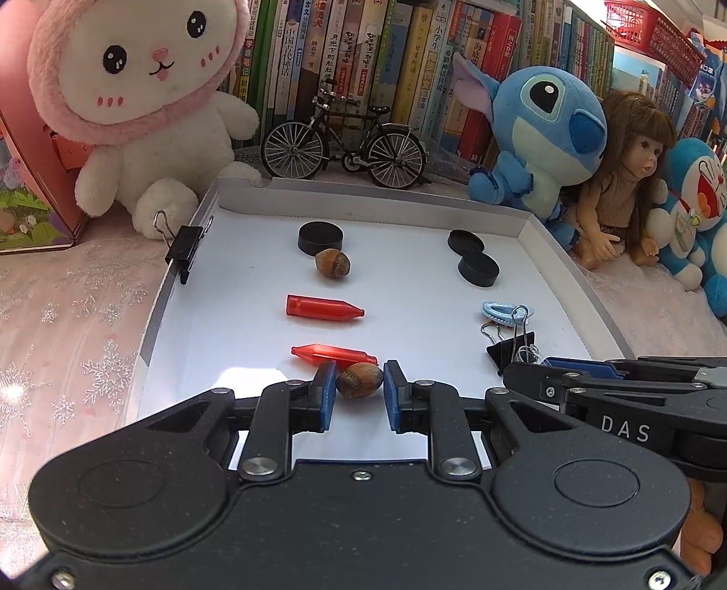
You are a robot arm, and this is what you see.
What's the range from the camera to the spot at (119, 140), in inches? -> 6.9 inches.
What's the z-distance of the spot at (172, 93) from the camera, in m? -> 0.170 meters.
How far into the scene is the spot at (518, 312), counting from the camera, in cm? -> 22.1 centimeters.
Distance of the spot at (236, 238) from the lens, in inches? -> 9.5 inches.
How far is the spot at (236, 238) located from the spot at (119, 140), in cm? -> 12.0 centimeters.
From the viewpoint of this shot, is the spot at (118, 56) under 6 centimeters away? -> No.
